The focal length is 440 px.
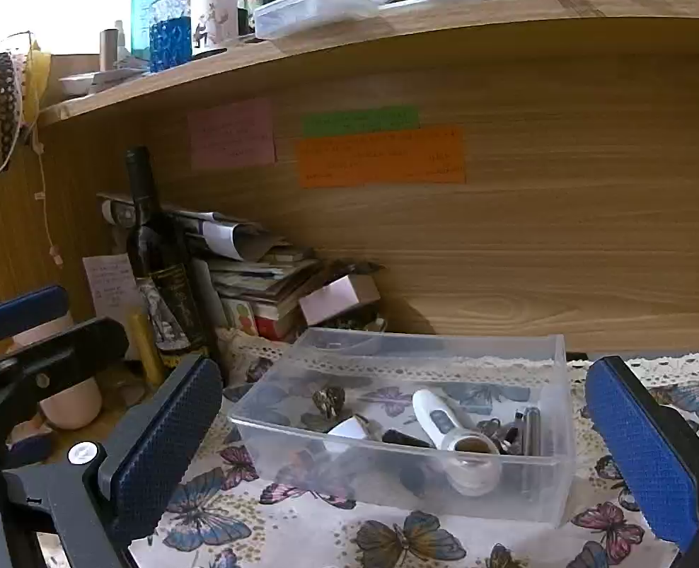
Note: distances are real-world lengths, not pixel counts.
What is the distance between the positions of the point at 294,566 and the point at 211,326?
0.302 m

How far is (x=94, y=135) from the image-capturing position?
1.637 feet

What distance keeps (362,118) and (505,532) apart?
438 mm

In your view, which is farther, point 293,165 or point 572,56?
point 293,165

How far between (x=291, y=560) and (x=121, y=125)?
0.580 m

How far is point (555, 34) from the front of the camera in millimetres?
239

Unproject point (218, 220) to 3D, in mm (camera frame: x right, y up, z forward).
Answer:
(-146, 68, 466)

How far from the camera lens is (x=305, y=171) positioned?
531mm

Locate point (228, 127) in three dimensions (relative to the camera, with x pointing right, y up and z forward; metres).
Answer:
(-0.169, 0.207, 0.550)

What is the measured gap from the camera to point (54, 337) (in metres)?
0.127

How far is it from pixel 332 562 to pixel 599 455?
9.00 inches

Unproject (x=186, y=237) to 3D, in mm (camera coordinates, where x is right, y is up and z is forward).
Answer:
(-186, 49, 469)

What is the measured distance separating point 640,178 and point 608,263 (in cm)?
10.3

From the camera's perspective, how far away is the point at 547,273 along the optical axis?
458mm

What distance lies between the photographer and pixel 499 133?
1.384ft

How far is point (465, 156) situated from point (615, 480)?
35.5 centimetres

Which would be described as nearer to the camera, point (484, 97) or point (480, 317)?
point (484, 97)

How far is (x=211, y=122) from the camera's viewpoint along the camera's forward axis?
0.558m

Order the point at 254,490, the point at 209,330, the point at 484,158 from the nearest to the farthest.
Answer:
the point at 254,490 < the point at 484,158 < the point at 209,330

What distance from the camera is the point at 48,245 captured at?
45.4cm

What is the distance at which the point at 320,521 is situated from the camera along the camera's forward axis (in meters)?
0.305

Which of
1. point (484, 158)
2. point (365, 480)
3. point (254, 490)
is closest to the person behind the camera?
point (365, 480)

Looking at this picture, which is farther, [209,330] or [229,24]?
[209,330]
